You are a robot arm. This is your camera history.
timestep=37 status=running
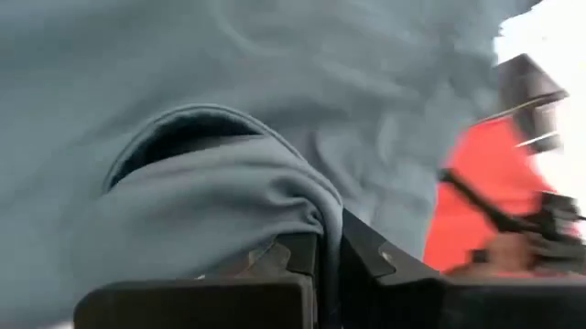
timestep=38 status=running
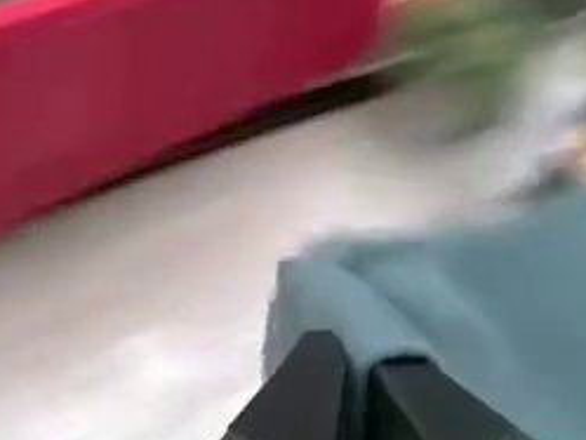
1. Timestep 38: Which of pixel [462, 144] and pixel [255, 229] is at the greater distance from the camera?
pixel [462, 144]
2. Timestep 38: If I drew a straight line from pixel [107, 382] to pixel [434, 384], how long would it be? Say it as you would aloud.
forty-eight centimetres
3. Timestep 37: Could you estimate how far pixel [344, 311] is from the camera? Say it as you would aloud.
eight centimetres
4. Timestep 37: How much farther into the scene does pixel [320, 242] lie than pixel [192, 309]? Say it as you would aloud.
four centimetres
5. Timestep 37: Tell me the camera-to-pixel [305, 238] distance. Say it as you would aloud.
eight centimetres
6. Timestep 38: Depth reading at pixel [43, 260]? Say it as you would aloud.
fifty-eight centimetres
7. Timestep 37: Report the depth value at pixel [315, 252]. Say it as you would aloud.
seven centimetres
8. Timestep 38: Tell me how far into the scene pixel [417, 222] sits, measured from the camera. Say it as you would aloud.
seventy-six centimetres
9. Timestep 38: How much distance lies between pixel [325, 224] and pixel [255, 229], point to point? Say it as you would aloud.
seven centimetres
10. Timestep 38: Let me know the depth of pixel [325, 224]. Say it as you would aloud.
seventy-one centimetres
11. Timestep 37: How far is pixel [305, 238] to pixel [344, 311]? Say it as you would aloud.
two centimetres
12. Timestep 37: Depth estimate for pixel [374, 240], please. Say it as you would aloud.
seven centimetres
